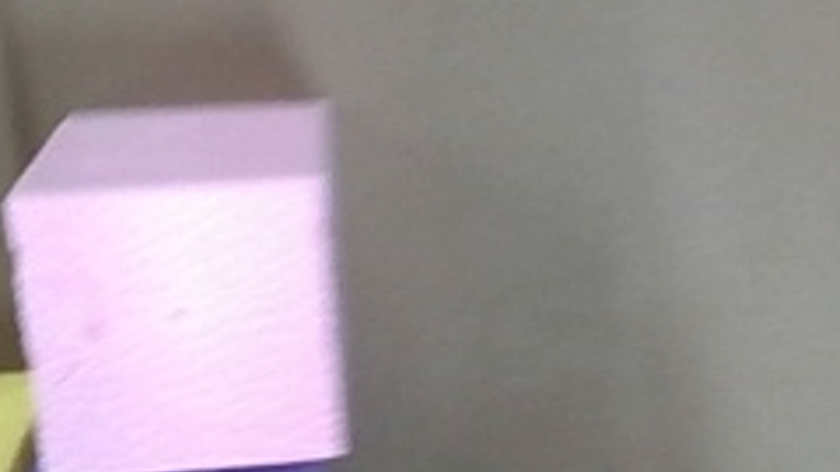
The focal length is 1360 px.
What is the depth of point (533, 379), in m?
0.341
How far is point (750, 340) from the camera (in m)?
0.345
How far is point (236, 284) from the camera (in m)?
0.258
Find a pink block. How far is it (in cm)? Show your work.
Location: (173, 229)
Endpoints: (19, 300), (334, 283)
Size in the image = √((334 - 19)² + (300 - 283)²) = 315 px
Actual size ≈ 5.8 cm
Distance = focal length · actual size / size in the image = 1360 · 5.8 / 315 = 25.0 cm
